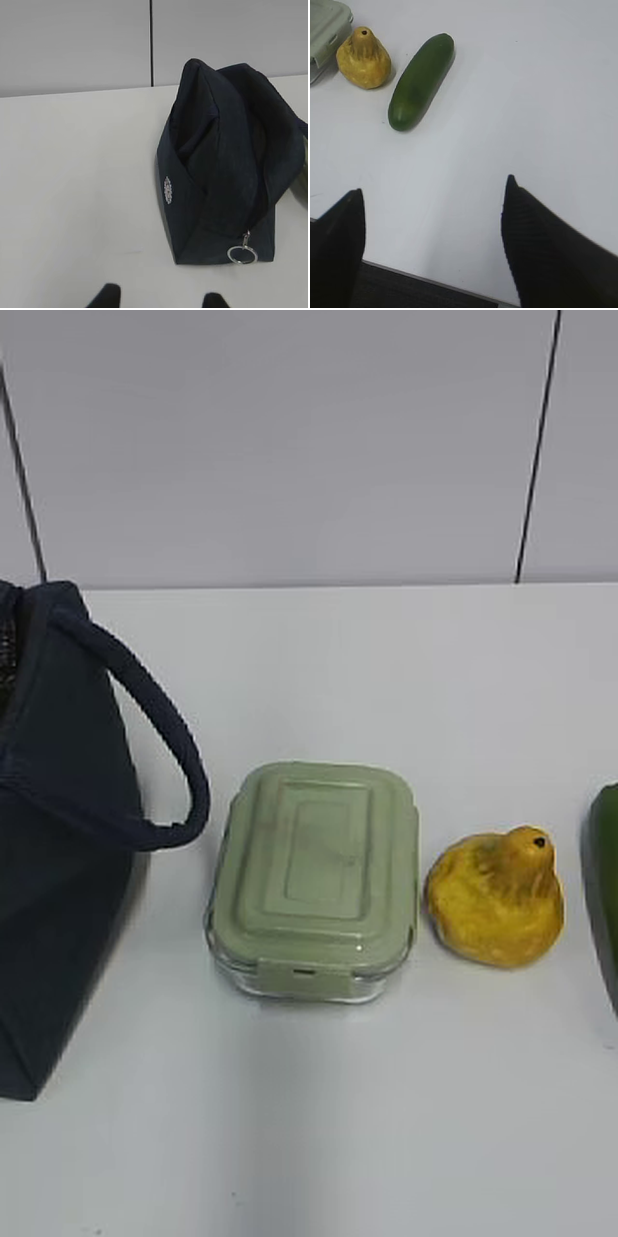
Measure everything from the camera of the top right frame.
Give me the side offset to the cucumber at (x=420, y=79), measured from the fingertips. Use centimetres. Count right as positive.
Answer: -1.3
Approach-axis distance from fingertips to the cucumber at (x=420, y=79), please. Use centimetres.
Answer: 30.7
